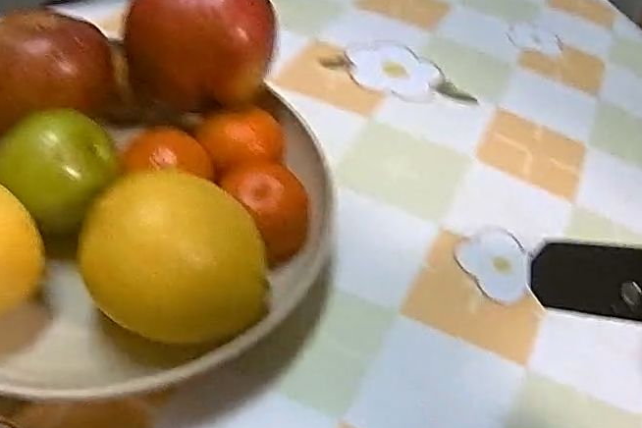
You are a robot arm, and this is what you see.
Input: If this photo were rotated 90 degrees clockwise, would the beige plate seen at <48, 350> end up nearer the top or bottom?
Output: Top.
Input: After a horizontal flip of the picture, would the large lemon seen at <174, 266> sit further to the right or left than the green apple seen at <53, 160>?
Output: Left.
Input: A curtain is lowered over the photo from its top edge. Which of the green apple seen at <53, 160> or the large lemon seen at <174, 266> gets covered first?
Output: The green apple.
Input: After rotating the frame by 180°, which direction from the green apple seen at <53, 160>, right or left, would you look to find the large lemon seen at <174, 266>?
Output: Left.
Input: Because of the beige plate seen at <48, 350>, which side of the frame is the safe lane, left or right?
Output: Right.
